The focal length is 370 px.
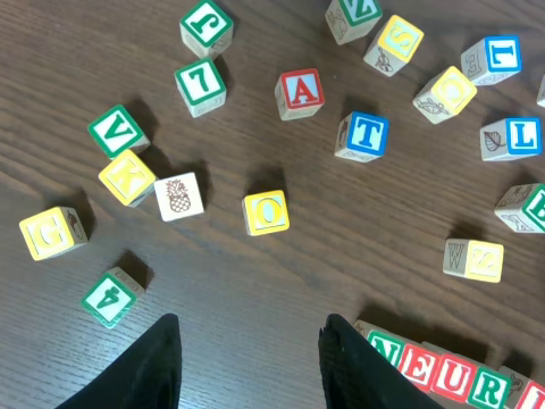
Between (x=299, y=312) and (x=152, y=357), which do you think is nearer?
(x=152, y=357)

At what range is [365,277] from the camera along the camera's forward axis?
0.31 meters

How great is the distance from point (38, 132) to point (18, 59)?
6.1 cm

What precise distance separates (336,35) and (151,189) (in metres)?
0.20

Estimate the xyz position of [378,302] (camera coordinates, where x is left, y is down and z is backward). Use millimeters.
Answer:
(-88, 82, -314)

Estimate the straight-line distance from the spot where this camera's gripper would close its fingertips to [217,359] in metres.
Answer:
0.22

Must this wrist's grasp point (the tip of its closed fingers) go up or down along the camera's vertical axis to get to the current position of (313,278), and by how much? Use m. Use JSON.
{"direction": "down", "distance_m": 0.027}

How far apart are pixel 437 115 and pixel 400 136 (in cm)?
3.4

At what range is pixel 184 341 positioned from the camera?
0.944ft

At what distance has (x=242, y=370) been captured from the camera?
0.29m

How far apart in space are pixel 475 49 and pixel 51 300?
40.1 cm

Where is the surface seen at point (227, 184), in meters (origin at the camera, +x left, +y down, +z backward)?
(0.037, -0.016, -0.299)

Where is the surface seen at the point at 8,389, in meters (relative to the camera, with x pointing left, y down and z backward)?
(0.201, 0.141, -0.265)

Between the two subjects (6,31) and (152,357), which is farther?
(6,31)

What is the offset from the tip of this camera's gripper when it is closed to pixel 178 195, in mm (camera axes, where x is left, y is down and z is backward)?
(60, -40, -168)

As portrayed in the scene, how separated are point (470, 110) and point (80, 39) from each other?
339mm

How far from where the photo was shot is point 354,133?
0.941ft

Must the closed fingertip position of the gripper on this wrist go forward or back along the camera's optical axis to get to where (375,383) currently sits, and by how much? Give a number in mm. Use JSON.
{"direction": "back", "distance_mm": 31}

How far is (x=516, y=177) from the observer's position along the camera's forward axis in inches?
13.40

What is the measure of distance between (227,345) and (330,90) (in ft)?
0.75

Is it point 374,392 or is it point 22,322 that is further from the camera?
point 22,322

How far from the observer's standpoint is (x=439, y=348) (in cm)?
31.4

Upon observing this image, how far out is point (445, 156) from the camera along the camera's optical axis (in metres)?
0.33

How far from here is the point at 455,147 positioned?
1.093ft

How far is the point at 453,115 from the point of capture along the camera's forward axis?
305mm
